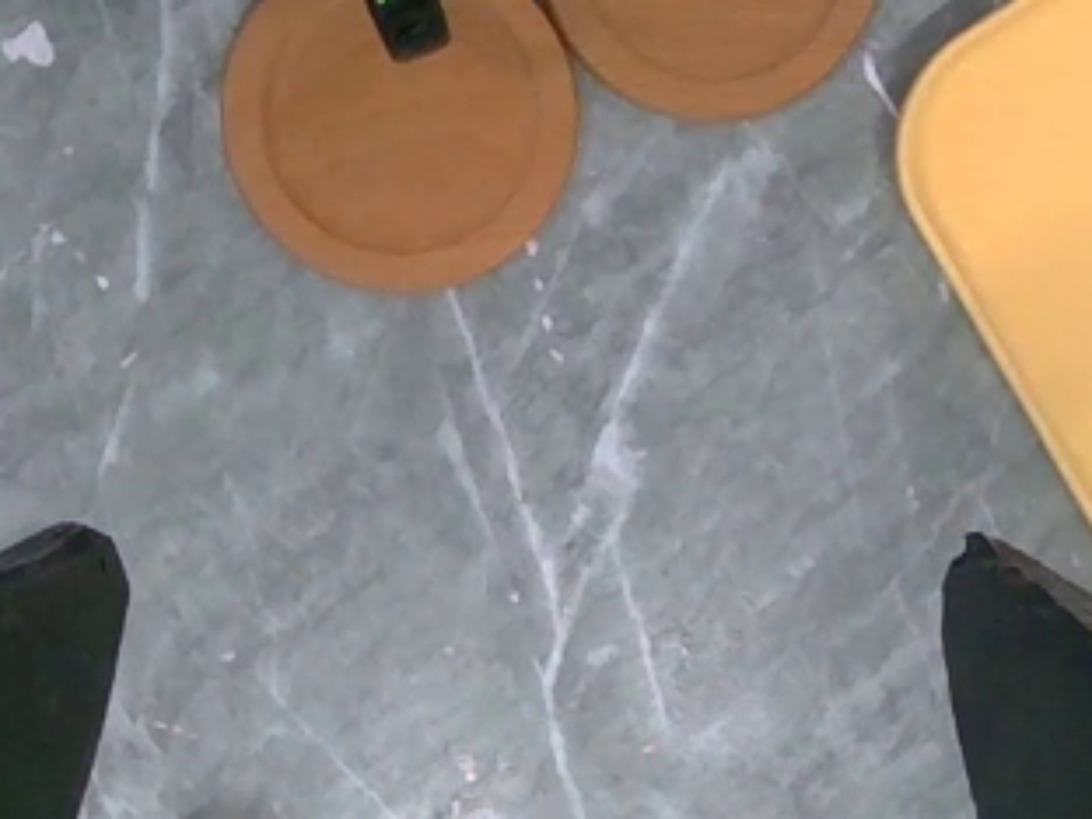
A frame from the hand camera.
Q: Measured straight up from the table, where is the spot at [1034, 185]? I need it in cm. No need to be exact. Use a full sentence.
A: Relative to the table, the height of the spot at [1034, 185] is 0 cm.
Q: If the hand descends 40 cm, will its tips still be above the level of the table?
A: Nope.
